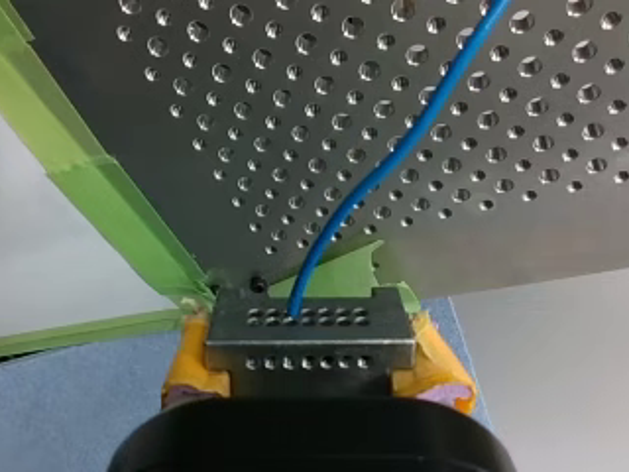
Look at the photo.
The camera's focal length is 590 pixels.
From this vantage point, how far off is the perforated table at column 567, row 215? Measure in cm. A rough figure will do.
30 cm.
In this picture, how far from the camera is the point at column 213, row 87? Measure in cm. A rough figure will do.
27 cm.
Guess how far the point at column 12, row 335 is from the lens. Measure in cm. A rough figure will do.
46 cm.
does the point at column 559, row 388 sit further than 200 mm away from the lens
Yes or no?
Yes.
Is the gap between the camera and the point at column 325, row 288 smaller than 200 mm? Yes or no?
No.
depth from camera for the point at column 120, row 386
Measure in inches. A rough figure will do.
19 in.
